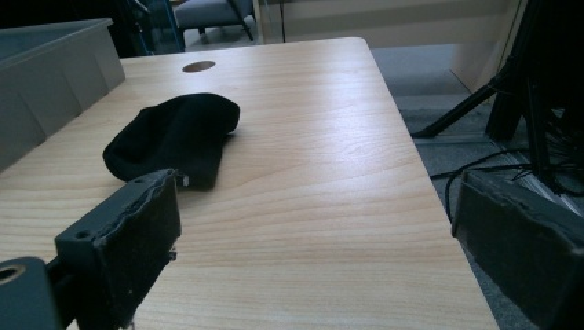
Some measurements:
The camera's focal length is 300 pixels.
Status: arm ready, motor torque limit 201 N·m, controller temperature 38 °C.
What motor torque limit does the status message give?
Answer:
The motor torque limit is 201 N·m.
Between the cloth at (175, 138) and the spot at (88, 190), what's the distance? [m] Leave out the unit.
Answer:
0.083
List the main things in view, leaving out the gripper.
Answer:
Black cloth, grey bin, wooden table, chair, cables
For this image, determine the depth of the spot at (373, 195). [m] Leave out the unit.
Answer:
0.186
The spot at (88, 190) and the spot at (557, 179): which of them is farther from the lens?
Answer:
spot at (557, 179)
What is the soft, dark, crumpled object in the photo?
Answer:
A black piece of fabric
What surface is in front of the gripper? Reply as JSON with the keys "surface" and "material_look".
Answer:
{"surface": "table", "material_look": "light wood"}
Depth reading at the cloth at (175, 138)? [m] Leave out the unit.
Answer:
0.206
